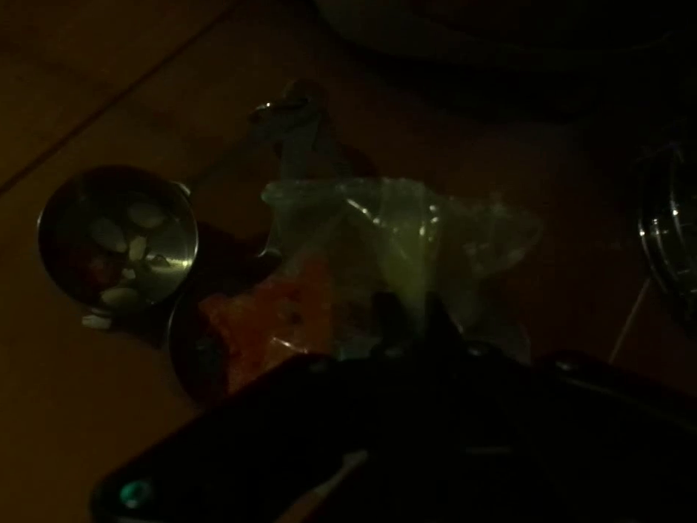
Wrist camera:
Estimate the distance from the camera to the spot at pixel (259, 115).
25.5 cm
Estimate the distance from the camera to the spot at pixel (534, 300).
33.7 cm
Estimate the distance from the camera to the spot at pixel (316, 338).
17.3 cm
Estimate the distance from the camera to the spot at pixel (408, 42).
30.2 cm
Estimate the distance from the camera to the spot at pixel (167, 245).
23.9 cm
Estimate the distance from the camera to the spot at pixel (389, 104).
32.5 cm
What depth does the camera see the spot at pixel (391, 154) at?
31.7 cm
